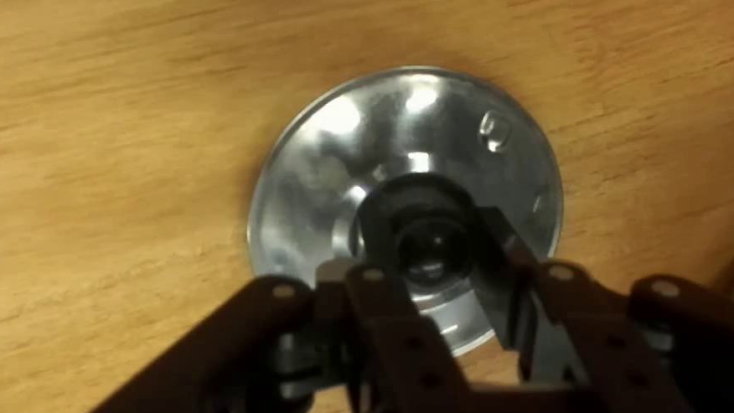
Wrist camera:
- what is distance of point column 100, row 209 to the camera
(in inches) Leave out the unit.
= 6.9
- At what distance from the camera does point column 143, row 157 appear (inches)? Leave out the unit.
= 6.8
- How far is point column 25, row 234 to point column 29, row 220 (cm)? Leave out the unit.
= 0.5
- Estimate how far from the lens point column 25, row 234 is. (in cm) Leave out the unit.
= 17.3
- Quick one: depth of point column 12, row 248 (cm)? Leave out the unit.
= 17.4
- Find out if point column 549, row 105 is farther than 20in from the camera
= no
